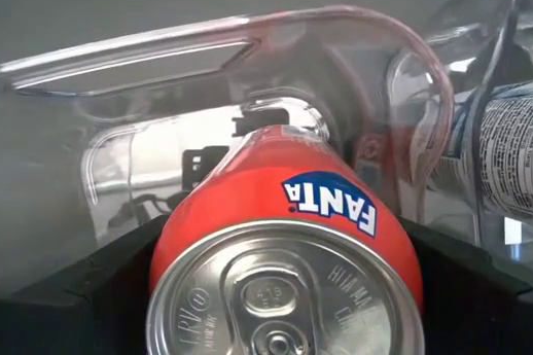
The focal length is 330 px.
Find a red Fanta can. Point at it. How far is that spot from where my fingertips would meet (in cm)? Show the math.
Where the fingertips would meet: pixel (275, 231), depth ≈ 11.0 cm
Red Fanta can: pixel (288, 246), depth ≈ 7.2 cm
Forward = object depth − fingertip depth = 7.2 − 11.0 = -3.8 cm
Right of the fingertips ≈ -0.1 cm
Down from the fingertips ≈ -0.3 cm
Distance = √(forward² + right² + down²) = √((-3.8)² + (-0.1)² + (-0.3)²) = 3.8 cm
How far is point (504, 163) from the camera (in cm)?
10.7
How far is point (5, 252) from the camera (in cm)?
20.9
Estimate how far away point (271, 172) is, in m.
0.082
